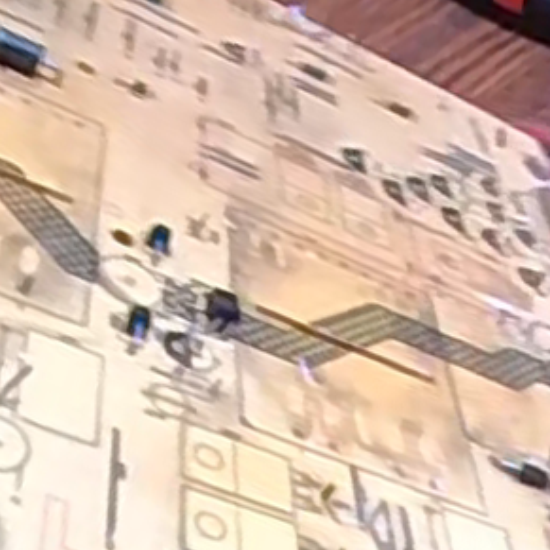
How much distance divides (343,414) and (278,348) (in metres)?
0.015

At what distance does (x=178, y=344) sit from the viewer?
0.196 metres

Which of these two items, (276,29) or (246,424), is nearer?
(246,424)

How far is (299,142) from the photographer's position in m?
0.272

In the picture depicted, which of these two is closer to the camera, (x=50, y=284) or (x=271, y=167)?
(x=50, y=284)

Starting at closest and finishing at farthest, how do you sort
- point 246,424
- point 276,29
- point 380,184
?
1. point 246,424
2. point 380,184
3. point 276,29

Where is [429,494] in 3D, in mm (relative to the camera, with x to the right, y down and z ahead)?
(24, 33, 200)

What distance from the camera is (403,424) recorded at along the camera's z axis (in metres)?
0.210

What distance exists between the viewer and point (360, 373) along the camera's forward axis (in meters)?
0.216

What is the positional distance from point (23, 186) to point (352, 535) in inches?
2.93

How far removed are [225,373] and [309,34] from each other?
14.6cm

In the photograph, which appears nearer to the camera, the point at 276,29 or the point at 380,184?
the point at 380,184

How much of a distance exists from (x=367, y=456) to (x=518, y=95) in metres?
0.229

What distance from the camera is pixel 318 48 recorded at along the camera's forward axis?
0.318 m

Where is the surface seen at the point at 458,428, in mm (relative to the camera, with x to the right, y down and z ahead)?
(31, 25, 218)

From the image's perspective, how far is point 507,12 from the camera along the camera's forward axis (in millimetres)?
431

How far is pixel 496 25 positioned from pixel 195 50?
0.593ft

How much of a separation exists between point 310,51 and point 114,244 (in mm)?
122

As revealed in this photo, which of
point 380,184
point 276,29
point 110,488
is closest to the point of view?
point 110,488

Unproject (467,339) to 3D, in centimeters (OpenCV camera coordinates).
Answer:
(3.6, 1.2, 24.7)

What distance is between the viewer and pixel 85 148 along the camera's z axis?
0.738ft

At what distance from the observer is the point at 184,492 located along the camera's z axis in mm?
171

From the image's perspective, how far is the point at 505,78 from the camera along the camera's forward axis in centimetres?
41.2
